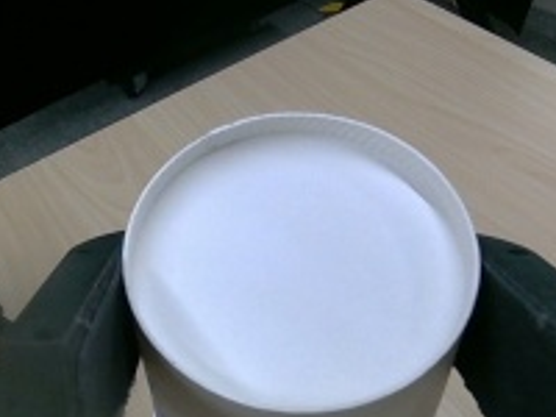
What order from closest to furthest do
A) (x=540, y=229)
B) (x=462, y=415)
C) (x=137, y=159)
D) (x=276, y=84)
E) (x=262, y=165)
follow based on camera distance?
(x=262, y=165)
(x=462, y=415)
(x=540, y=229)
(x=137, y=159)
(x=276, y=84)

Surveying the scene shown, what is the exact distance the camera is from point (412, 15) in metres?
0.581

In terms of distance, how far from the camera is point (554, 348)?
7.4 cm

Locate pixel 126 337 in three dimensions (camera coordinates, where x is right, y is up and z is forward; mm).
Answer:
(-22, -19, 86)

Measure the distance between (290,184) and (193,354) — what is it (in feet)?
0.100

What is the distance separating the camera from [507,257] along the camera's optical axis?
9.2 cm

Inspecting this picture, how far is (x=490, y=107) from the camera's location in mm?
485

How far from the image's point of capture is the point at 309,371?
0.076 metres

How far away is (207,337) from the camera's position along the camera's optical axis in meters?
0.078

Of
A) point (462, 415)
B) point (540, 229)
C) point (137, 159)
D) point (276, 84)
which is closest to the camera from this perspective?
point (462, 415)

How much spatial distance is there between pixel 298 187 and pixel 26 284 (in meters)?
0.361

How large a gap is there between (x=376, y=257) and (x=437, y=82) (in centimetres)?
45.4

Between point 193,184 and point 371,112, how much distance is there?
16.40 inches

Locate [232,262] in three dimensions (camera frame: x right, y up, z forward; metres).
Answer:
(-0.007, -0.008, 0.085)

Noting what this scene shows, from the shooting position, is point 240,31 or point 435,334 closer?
point 435,334

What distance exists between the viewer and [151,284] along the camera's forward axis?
0.082 meters

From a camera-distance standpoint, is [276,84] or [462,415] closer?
[462,415]

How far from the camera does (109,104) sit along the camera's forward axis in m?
1.520

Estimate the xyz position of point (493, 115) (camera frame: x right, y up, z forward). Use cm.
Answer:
(16.5, 7.1, 47.8)

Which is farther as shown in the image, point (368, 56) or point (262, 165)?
point (368, 56)

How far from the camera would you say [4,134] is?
1448 millimetres

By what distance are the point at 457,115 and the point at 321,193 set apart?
1.370 ft

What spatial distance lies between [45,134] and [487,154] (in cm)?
123.3
